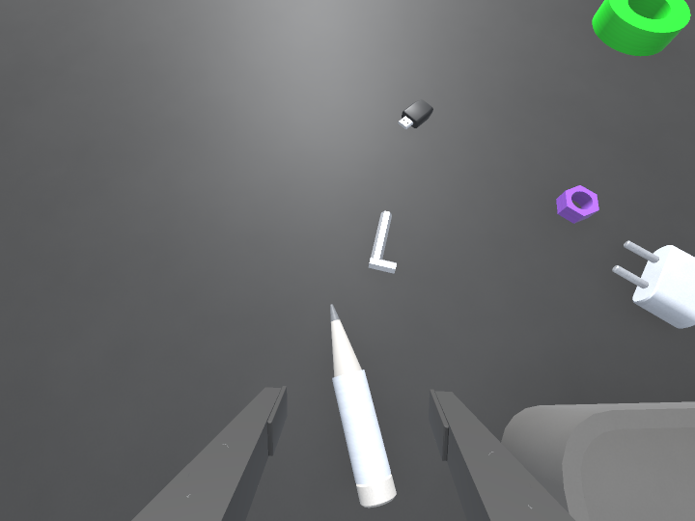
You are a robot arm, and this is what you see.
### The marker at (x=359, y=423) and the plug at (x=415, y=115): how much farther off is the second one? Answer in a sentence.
Subtracting the depth of the marker at (x=359, y=423) from that of the plug at (x=415, y=115) gives 3.1 inches.

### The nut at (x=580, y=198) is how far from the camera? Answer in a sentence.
The range from the camera to the nut at (x=580, y=198) is 8.6 inches.

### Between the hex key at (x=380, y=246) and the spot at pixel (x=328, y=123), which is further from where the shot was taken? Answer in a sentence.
Between the spot at pixel (x=328, y=123) and the hex key at (x=380, y=246), the more distant from the lens is the spot at pixel (x=328, y=123).

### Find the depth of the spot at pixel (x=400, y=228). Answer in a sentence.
The spot at pixel (x=400, y=228) lies at roughly 8.4 inches from the camera.

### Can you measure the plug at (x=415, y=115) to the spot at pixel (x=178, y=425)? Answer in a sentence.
Measured point to point, the plug at (x=415, y=115) and the spot at pixel (x=178, y=425) are 9.2 inches apart.

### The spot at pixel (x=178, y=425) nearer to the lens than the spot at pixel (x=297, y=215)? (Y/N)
Y

